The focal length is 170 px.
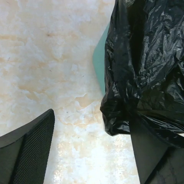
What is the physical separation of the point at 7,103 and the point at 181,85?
0.322m

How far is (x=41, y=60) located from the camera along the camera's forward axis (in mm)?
367

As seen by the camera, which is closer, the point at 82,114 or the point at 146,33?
the point at 146,33

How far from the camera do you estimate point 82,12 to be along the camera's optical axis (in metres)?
0.404

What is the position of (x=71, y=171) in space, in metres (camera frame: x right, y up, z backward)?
(-0.043, -0.171, -0.353)

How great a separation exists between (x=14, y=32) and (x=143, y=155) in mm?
366

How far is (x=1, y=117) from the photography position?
1.094 feet

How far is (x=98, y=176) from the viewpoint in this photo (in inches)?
14.40

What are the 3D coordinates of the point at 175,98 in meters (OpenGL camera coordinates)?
(0.068, -0.006, -0.135)

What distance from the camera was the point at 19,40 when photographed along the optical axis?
360mm

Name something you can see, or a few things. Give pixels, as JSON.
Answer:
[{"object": "black bag", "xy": [175, 65]}]

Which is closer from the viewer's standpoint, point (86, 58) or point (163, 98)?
point (163, 98)

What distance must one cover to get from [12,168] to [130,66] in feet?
0.299

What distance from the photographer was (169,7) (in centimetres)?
11.1

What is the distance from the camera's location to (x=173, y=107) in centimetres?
13.9

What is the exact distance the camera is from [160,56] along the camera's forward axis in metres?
0.116

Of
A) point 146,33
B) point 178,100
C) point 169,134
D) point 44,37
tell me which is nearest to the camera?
point 169,134

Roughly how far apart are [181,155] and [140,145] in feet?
0.175
